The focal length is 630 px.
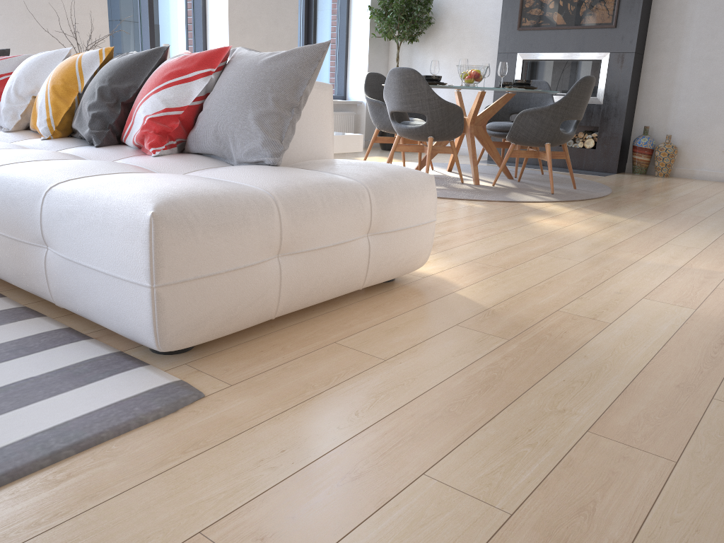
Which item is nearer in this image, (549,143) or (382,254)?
(382,254)

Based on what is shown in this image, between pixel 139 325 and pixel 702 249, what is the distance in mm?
2832

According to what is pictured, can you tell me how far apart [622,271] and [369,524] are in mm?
2025

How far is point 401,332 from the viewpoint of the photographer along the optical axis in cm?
188

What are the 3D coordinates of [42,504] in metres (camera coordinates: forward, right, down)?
(1.04, -0.53, 0.39)

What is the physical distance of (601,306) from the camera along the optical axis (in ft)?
7.23

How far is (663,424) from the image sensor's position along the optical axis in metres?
1.40

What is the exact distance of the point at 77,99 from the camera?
2750mm

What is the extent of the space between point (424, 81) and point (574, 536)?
406cm

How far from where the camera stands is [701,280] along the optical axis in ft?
8.54

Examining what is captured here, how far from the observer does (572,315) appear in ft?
6.87

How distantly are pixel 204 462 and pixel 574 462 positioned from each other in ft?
2.35

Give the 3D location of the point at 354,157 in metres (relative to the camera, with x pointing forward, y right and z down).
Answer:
(7.07, -0.08, -1.29)

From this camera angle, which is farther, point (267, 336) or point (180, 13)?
point (180, 13)

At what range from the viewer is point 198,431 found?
1286 millimetres

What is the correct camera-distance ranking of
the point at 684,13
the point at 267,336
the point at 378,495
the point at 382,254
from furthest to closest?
1. the point at 684,13
2. the point at 382,254
3. the point at 267,336
4. the point at 378,495

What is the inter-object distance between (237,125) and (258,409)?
111cm

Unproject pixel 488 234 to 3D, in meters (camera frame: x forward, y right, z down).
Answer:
(3.31, 0.67, -0.20)

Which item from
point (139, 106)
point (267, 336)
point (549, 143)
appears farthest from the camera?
point (549, 143)

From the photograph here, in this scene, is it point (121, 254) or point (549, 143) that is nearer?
point (121, 254)

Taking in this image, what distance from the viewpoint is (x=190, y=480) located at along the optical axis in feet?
3.69

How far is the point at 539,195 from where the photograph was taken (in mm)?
4720

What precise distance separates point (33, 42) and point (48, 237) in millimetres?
3966
